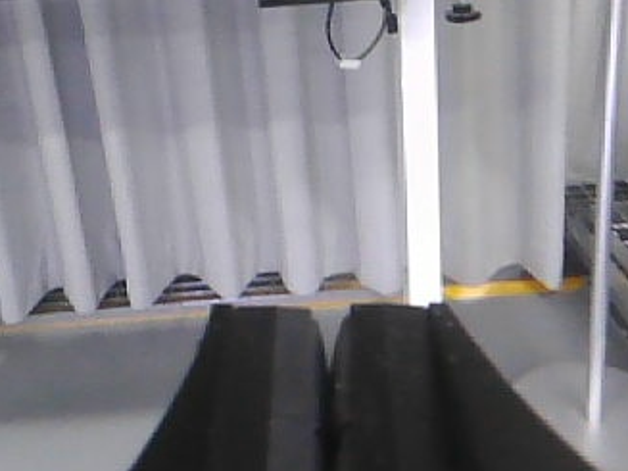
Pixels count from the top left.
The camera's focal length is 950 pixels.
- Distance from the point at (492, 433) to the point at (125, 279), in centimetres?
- 184.8 cm
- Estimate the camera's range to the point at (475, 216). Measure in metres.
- 1.794 m
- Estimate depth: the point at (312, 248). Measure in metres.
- 1.823 m
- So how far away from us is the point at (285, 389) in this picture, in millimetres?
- 97 mm
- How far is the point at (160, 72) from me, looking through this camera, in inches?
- 65.5 in
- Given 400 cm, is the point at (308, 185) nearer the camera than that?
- Yes
